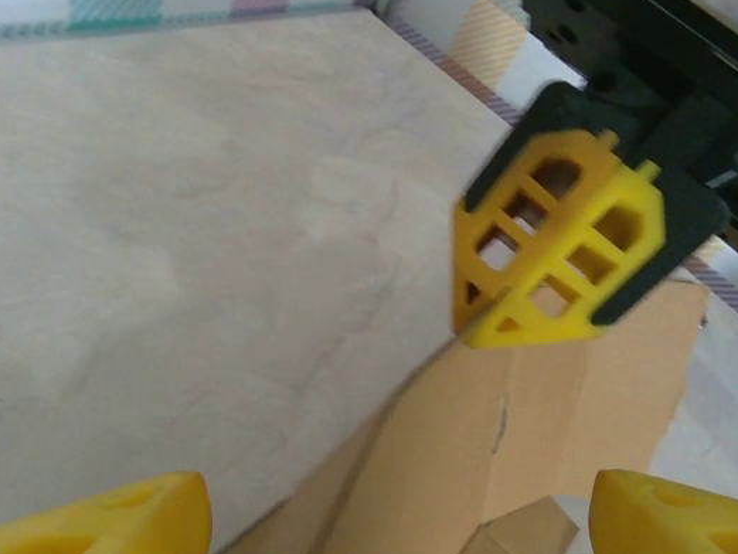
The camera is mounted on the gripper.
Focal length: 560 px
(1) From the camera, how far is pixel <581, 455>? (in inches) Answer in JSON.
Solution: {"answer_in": 12.4}
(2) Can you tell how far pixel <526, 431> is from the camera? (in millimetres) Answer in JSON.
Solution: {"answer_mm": 287}
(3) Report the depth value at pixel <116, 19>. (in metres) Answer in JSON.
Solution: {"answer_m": 0.519}
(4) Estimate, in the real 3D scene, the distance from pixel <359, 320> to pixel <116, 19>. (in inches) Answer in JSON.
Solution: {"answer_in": 14.7}
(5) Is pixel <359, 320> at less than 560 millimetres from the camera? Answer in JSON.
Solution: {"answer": true}
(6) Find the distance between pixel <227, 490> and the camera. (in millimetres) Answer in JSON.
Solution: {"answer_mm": 275}
